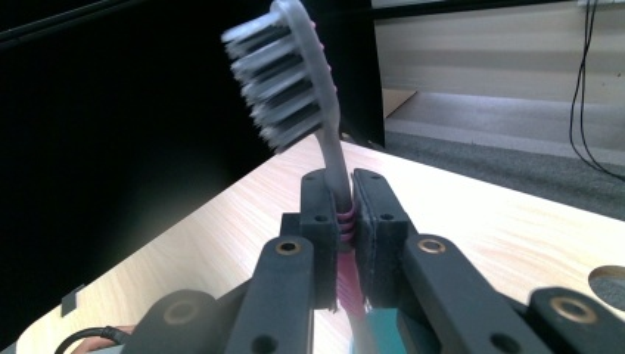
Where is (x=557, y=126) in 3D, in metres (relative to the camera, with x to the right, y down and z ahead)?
(1.152, -0.236, 1.489)

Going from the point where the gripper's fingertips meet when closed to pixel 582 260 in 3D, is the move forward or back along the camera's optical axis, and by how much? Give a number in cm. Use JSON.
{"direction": "forward", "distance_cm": 20.5}

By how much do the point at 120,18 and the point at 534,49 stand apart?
1.375 meters

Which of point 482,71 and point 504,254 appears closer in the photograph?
point 504,254

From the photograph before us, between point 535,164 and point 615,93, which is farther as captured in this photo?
point 535,164

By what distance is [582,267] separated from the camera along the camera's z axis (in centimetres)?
31.2

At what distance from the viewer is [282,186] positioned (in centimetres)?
58.5

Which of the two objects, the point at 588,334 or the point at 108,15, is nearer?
the point at 588,334

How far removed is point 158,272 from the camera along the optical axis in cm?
49.7

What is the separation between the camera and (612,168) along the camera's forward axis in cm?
121.3

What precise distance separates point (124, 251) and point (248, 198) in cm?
70.3

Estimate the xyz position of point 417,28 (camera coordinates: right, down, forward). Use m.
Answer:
(0.484, -0.675, 1.457)

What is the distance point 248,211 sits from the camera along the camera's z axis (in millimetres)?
552

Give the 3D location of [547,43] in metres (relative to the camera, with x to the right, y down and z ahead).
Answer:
(0.849, -0.479, 1.144)

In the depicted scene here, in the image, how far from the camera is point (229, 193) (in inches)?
24.31

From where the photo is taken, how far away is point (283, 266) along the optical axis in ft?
0.215

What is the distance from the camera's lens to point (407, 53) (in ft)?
5.157

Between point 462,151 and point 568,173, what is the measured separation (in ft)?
1.419

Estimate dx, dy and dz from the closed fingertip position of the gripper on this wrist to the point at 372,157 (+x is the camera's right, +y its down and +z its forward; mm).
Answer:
(99, -41, 462)

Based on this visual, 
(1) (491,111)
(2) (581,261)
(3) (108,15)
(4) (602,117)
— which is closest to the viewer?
(2) (581,261)

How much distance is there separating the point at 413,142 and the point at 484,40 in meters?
0.617

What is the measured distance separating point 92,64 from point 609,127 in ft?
6.368

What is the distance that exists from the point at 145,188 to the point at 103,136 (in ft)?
0.628

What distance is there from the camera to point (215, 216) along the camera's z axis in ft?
1.873

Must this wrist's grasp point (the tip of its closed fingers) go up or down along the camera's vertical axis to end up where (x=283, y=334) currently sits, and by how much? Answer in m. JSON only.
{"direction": "down", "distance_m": 0.018}

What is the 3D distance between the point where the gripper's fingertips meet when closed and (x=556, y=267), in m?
0.326

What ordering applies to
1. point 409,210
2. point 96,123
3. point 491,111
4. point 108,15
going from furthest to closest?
point 491,111, point 96,123, point 108,15, point 409,210
